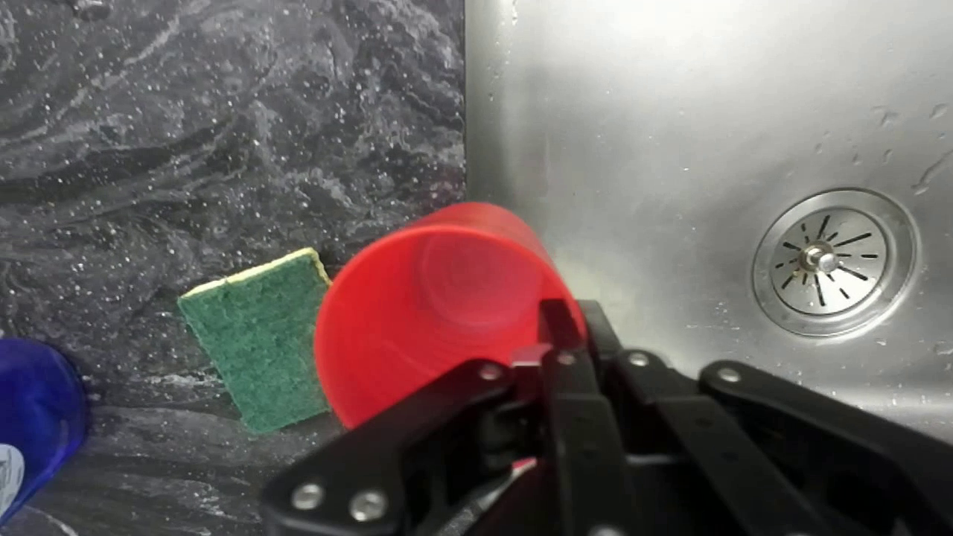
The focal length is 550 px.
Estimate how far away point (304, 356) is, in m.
0.266
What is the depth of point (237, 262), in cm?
26.4
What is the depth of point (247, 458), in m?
0.308
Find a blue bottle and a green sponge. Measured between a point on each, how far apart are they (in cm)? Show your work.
Blue bottle: at (37, 417), depth ~ 26.9 cm
Green sponge: at (260, 342), depth ~ 26.4 cm
Gap in the image plane ~ 11.8 cm
Depth gap = 26.9 - 26.4 = 0.5 cm
Straight-line distance = sqrt(gap in the image plane**2 + depth gap**2) = sqrt(11.8**2 + 0.5**2) = 11.8 cm
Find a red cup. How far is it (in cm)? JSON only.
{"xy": [447, 297], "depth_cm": 23.4}
